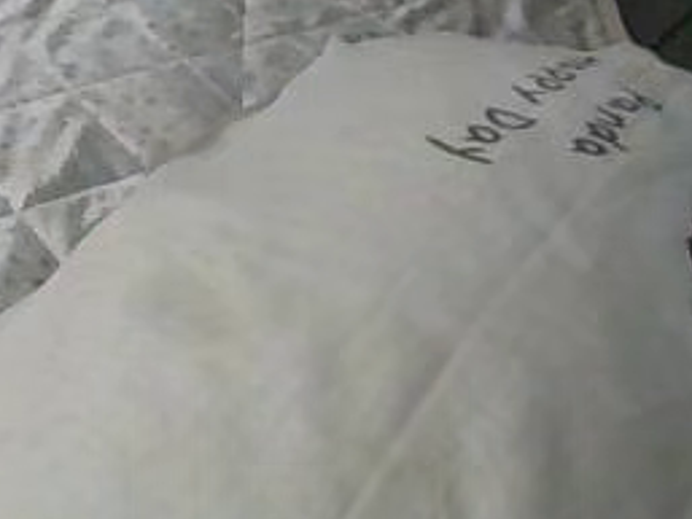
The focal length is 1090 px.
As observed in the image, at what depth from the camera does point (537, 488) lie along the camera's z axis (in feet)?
1.133

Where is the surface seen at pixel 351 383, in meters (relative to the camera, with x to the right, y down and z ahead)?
(0.001, 0.039, 0.361)

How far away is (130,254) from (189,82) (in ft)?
1.218

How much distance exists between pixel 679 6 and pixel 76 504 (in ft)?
2.190

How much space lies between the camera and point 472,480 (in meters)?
0.341

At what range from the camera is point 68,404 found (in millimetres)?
362

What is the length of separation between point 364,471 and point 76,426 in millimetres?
94

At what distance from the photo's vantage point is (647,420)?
0.381 meters

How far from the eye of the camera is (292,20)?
871 mm

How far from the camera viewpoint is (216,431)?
0.345 metres

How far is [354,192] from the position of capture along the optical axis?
44.7 cm

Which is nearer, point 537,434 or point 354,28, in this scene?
point 537,434

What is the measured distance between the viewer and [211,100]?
76.6 cm

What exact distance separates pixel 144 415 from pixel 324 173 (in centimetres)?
15.2

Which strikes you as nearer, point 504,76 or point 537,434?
point 537,434

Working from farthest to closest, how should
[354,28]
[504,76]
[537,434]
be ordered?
[354,28], [504,76], [537,434]

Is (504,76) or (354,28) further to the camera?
(354,28)

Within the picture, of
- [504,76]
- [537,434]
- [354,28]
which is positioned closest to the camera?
[537,434]

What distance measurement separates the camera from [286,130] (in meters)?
0.532

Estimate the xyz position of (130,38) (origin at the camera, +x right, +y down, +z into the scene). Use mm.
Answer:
(-163, -166, 806)

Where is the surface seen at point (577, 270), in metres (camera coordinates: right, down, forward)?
(0.085, 0.003, 0.420)

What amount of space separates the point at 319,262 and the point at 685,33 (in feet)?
1.708

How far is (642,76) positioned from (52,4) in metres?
0.465
